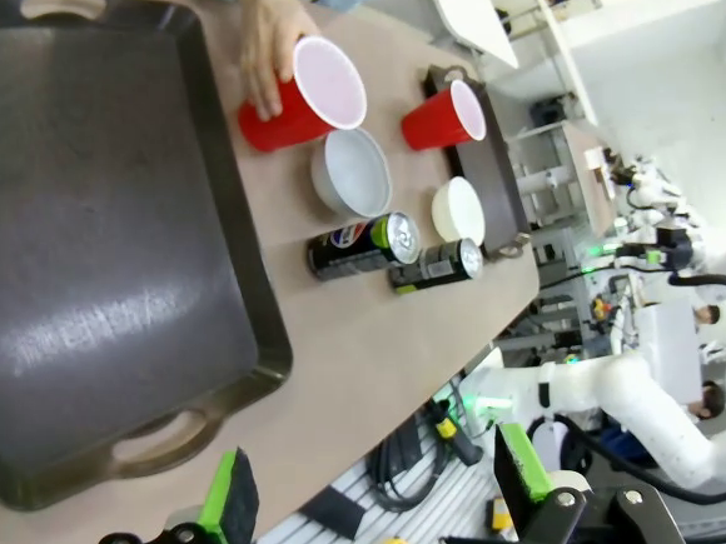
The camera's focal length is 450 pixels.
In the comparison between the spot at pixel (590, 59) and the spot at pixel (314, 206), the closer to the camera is the spot at pixel (314, 206).
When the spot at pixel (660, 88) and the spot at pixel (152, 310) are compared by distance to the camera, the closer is the spot at pixel (152, 310).
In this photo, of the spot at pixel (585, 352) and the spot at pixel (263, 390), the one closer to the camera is the spot at pixel (263, 390).
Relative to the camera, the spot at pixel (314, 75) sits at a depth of 16.7 in.
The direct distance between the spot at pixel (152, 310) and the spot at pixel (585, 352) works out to 106.6 in.
